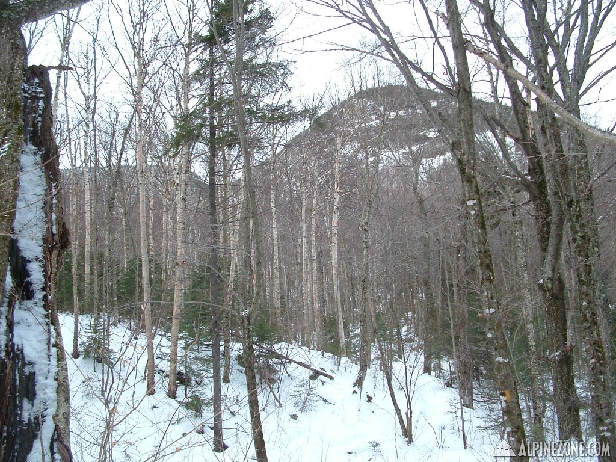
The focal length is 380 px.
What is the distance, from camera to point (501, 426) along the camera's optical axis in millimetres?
7902

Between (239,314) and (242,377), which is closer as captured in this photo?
(239,314)

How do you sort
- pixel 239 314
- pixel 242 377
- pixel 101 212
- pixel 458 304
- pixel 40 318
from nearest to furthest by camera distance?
pixel 40 318 < pixel 239 314 < pixel 458 304 < pixel 242 377 < pixel 101 212

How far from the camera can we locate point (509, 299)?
625 centimetres

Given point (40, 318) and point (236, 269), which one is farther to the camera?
point (236, 269)

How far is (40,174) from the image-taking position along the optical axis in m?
3.21

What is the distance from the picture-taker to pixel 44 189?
3199 mm

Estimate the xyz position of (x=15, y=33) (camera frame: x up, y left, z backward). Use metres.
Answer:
(1.62, 2.40, -3.14)

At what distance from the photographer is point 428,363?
13328 mm

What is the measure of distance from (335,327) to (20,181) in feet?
55.7

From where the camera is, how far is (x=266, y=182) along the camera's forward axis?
1425 cm

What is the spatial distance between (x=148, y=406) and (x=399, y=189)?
14.2 m

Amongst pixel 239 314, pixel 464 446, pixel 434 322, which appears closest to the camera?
pixel 239 314

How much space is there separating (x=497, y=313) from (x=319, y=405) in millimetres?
7574

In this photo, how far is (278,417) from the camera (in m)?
9.07

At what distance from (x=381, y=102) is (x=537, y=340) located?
358 inches

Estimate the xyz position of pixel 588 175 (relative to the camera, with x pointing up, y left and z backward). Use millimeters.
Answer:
(853, -4290, -5859)

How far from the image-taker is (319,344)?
51.1ft

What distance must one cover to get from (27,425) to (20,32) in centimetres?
313

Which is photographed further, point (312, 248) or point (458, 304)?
point (312, 248)

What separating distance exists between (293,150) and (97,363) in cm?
1105

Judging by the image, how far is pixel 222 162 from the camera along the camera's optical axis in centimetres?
978

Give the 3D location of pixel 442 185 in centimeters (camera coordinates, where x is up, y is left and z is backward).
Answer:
(149, -442, -1259)
